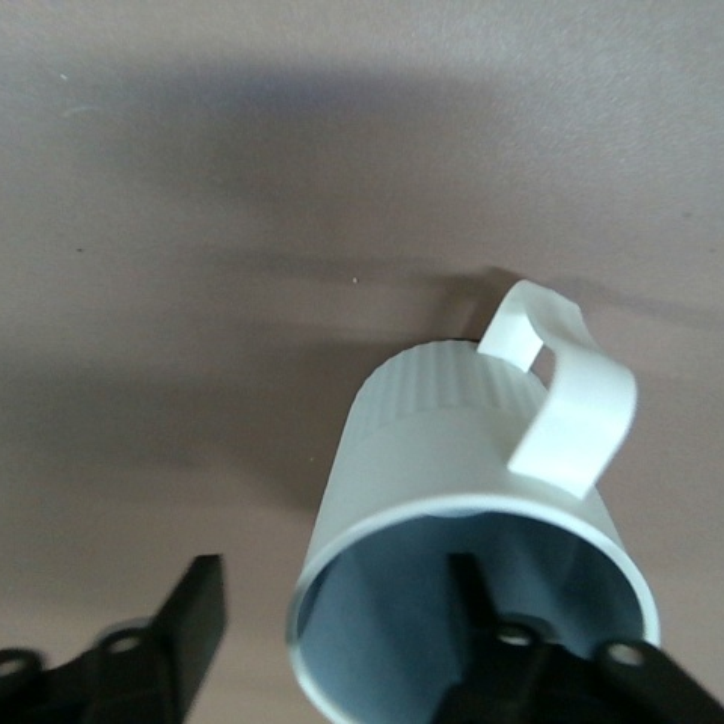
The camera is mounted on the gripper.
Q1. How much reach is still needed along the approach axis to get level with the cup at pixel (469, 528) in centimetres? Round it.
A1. 5 cm.

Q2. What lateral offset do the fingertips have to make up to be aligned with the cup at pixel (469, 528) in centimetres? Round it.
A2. Right 5 cm.

